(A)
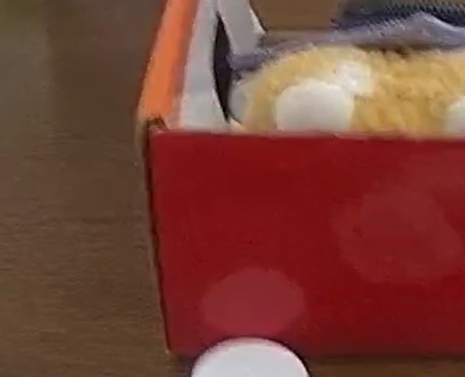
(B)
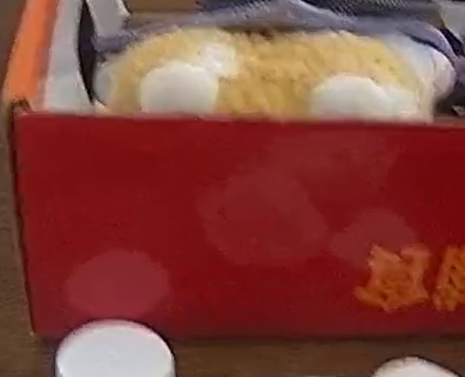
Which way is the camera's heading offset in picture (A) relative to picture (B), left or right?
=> left
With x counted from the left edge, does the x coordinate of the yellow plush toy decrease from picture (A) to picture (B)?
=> yes
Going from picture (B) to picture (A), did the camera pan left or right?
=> left
